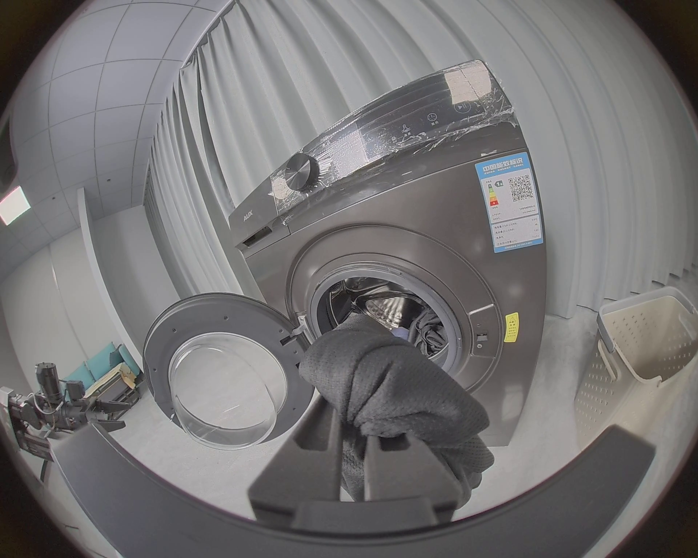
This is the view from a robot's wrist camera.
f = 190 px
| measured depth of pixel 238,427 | 40cm |
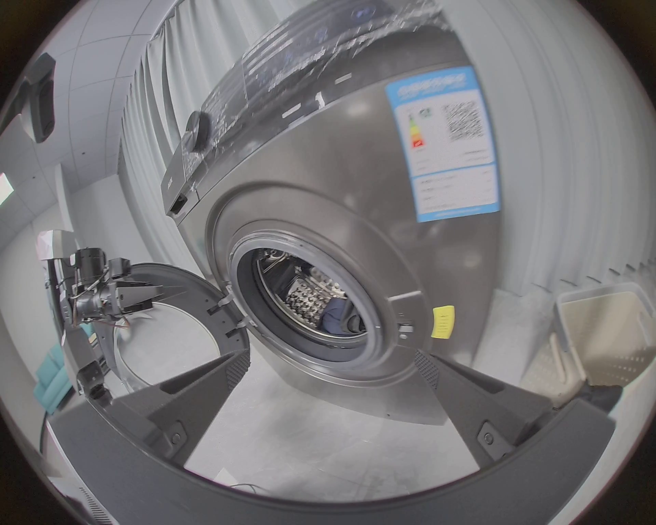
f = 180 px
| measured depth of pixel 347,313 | 45cm |
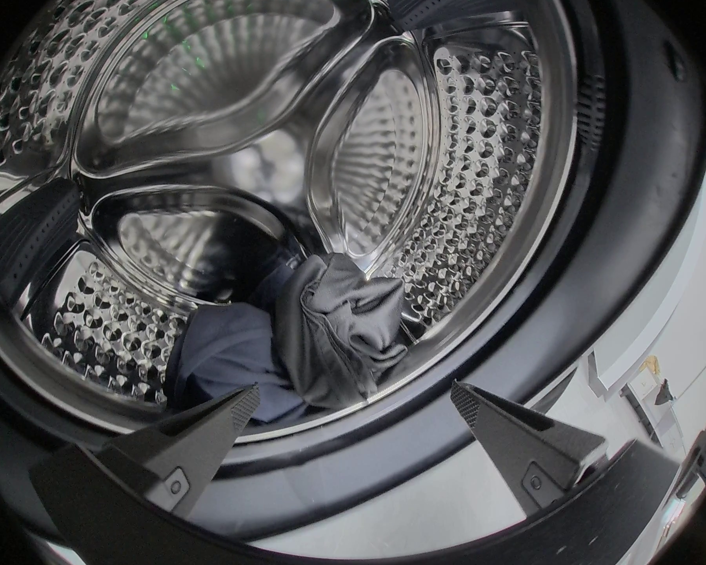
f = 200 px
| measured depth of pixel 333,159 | 23cm |
